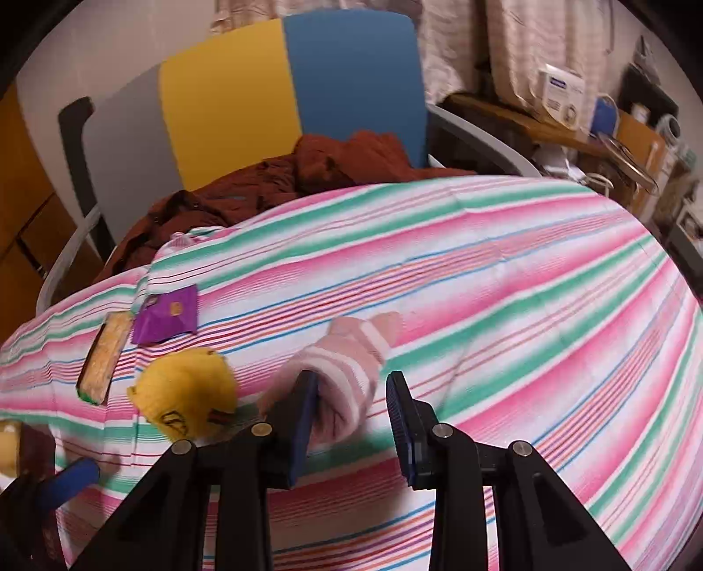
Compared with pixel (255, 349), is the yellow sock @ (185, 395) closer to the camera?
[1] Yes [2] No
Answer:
[1] Yes
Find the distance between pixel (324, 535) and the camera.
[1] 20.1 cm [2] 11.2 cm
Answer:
[2] 11.2 cm
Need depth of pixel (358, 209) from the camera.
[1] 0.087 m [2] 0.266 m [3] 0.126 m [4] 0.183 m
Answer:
[2] 0.266 m
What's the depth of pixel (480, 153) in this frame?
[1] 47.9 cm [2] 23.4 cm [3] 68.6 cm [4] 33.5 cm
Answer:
[1] 47.9 cm
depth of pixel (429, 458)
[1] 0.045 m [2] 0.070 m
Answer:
[2] 0.070 m
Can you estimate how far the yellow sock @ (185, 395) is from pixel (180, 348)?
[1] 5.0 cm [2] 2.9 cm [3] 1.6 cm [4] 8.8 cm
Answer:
[4] 8.8 cm
